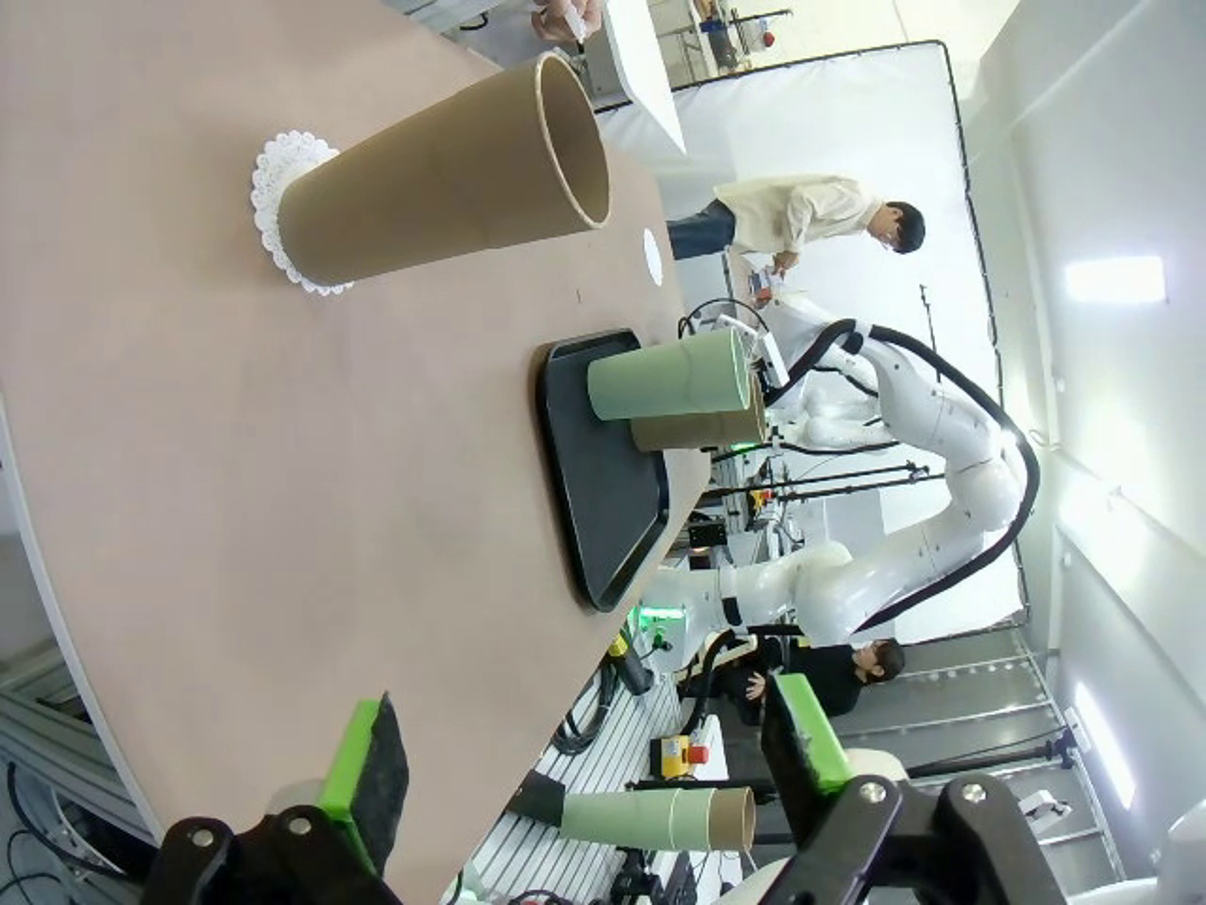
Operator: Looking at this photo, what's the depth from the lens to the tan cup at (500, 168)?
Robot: The depth is 264 millimetres.
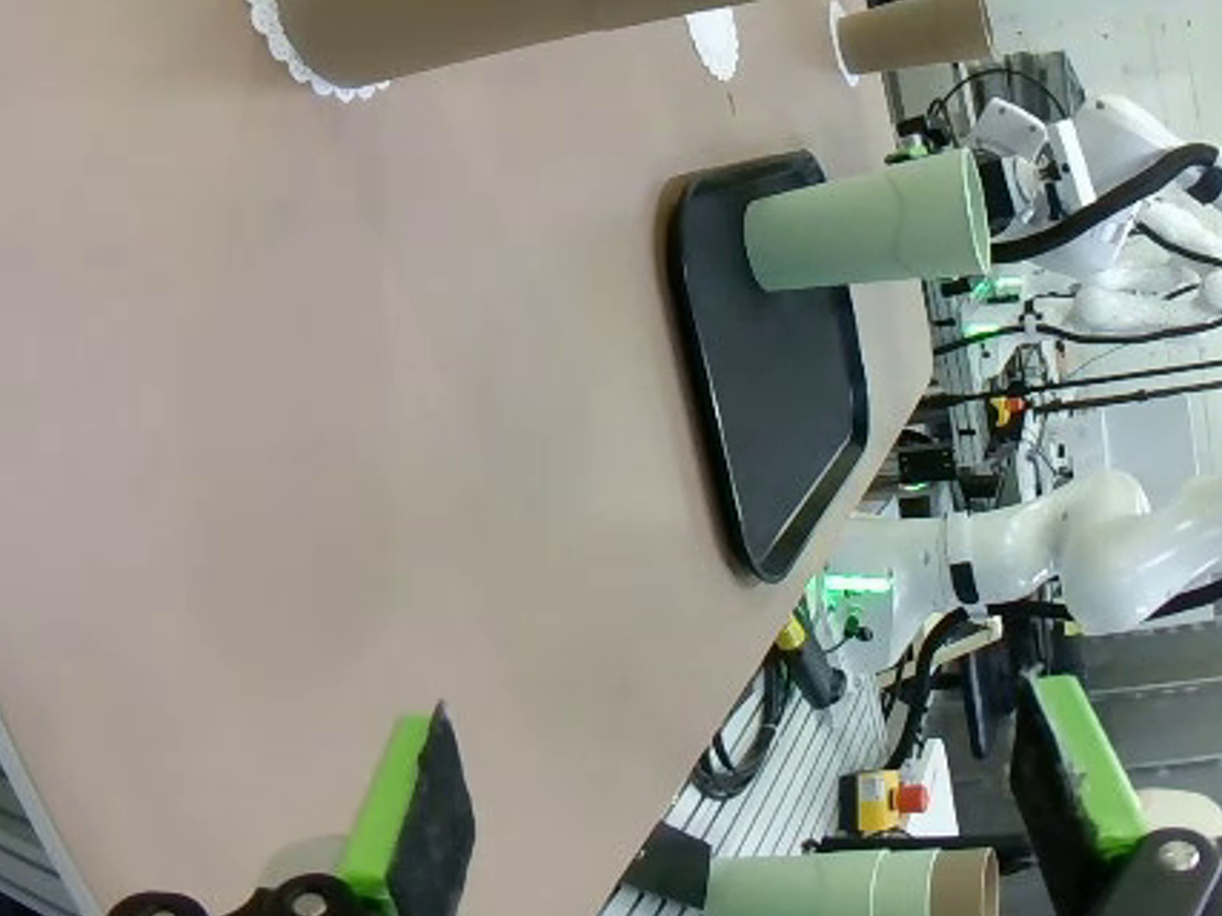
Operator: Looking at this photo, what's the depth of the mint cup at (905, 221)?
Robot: The depth is 656 millimetres.
